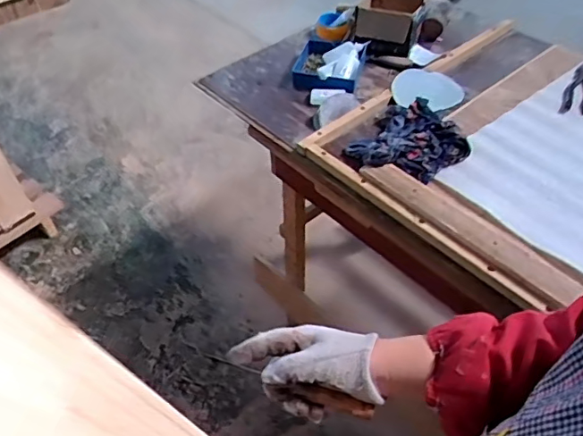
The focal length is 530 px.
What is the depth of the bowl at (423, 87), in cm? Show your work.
Endpoints: (390, 85), (464, 95)
True size ≈ 15.9 cm
Size in pixels = √((464 - 390)² + (95 - 85)²) = 75 px
Distance from the camera = focal length × true size / size in pixels = 530 × 15.9 / 75 = 112.4 cm
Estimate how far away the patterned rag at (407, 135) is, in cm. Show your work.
Endpoints: (358, 166), (427, 100)
True size ≈ 18.2 cm
Size in pixels = √((427 - 358)² + (166 - 100)²) = 95 px
Distance from the camera = focal length × true size / size in pixels = 530 × 18.2 / 95 = 101.5 cm
